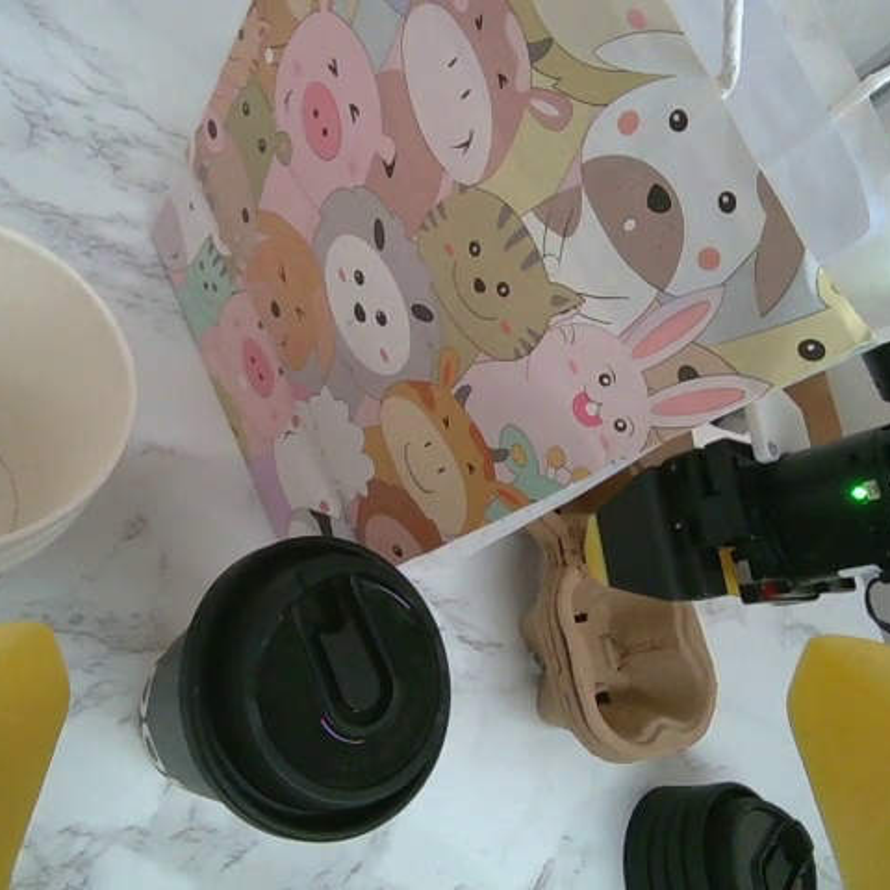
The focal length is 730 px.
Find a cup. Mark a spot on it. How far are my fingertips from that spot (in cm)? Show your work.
Where the fingertips would meet: pixel (429, 668), depth ≈ 9.5 cm
Cup: pixel (295, 709), depth ≈ 19.8 cm
Ahead = object depth - fingertip depth = 19.8 - 9.5 = 10.3 cm
Right of the fingertips ≈ -3.6 cm
Down from the fingertips ≈ 4.3 cm
Distance = sqrt(ahead^2 + right^2 + down^2) = sqrt(10.3^2 + (-3.6)^2 + 4.3^2) = 11.7 cm
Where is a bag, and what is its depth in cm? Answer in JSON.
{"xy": [484, 249], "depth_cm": 21.1}
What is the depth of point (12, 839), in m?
0.09
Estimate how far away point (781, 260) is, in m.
0.15
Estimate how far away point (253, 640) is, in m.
0.20
